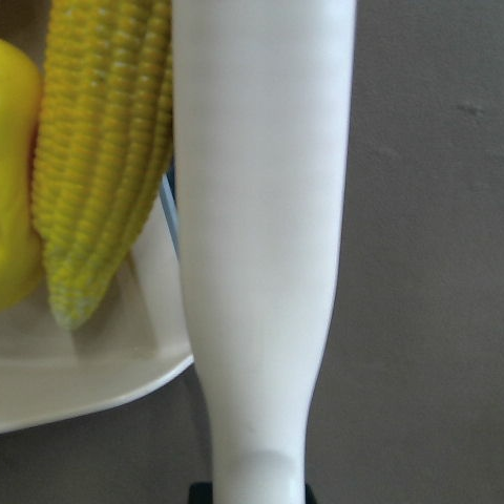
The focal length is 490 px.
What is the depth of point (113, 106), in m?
0.129
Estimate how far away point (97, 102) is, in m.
0.130
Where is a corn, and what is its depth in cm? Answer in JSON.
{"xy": [104, 144], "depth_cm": 13.3}
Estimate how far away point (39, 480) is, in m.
0.226
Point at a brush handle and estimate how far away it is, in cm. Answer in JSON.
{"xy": [263, 65], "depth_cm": 8.7}
